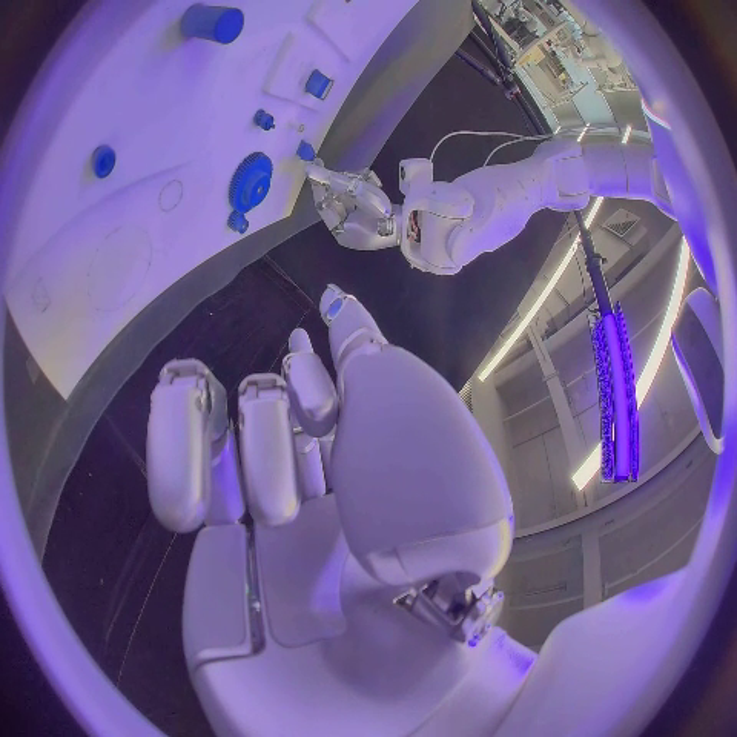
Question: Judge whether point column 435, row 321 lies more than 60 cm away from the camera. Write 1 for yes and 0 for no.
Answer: 1

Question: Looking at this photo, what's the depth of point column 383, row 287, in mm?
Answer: roughly 1018 mm

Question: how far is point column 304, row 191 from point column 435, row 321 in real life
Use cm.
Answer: roughly 94 cm

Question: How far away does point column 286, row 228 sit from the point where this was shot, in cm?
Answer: roughly 37 cm

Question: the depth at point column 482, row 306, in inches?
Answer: roughly 42 in

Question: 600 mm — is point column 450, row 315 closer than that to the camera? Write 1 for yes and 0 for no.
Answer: 0

